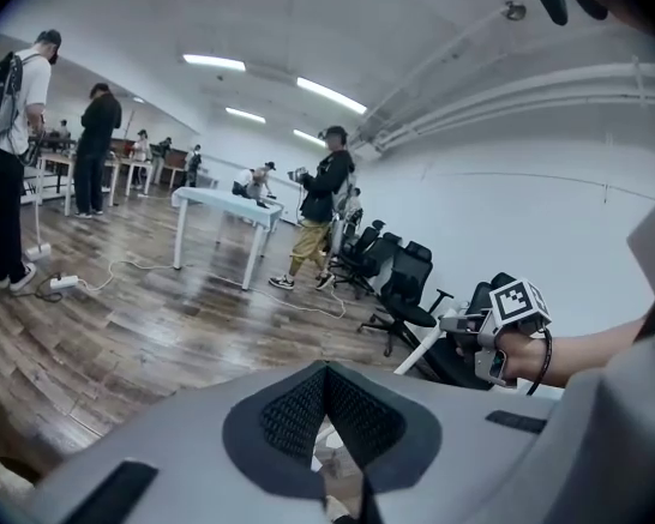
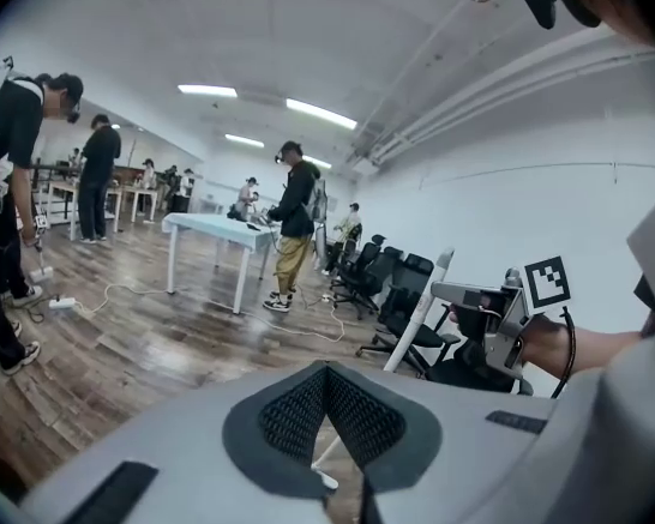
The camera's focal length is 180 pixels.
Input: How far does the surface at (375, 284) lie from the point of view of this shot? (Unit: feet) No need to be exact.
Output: 8
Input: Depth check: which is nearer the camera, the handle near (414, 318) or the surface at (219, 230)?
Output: handle near (414, 318)
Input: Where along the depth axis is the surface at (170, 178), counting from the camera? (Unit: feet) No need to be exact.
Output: 15
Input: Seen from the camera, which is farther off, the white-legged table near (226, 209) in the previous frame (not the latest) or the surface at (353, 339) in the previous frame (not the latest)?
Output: surface at (353, 339) in the previous frame (not the latest)
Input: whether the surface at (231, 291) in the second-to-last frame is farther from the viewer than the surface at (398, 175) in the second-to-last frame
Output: No
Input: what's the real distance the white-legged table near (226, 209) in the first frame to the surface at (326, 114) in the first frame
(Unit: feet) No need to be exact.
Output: 15
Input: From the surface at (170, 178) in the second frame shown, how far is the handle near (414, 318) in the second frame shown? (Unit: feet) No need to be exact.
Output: 24
